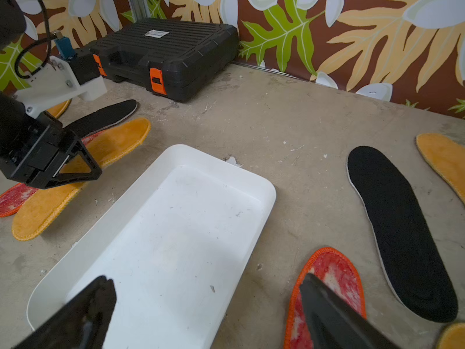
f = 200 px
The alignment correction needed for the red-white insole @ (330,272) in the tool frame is 14.8 centimeters right and 11.1 centimeters down.
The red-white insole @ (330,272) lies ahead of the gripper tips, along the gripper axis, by 9.6 centimeters.
